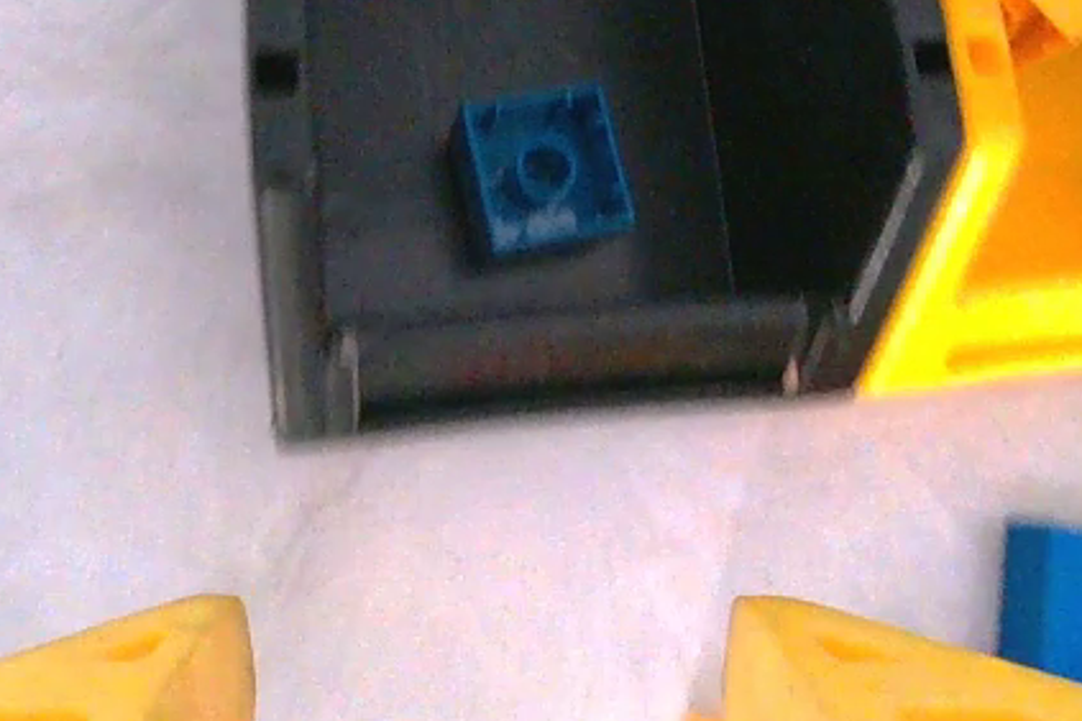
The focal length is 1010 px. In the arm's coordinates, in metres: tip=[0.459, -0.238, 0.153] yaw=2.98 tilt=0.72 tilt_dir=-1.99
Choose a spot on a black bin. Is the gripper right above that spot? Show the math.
Black bin: at (272, 39)
Where the gripper would land: (359, 573)
Offset right in the image ≈ -0.023 m
Offset up in the image ≈ 0.083 m
Image right, in the arm's axes = (cos(yaw), sin(yaw)) = (cos(2.98), sin(2.98)) = (-0.987, 0.161)
Image up, in the arm's axes = (-sin(yaw), cos(yaw)) = (-0.161, -0.987)
Move = offset right × image right + offset up × image up = -0.023 × (-0.987, 0.161) + 0.083 × (-0.161, -0.987) = (0.009, -0.086) m
Target = tip + move = (0.459, -0.238) + (0.009, -0.086) = (0.468, -0.324) m
Distance to move = √(0.009² + (-0.086)²) = 0.086 m
Lined up (within 0.02 m)? 0.086 ≥ 0.02, so no
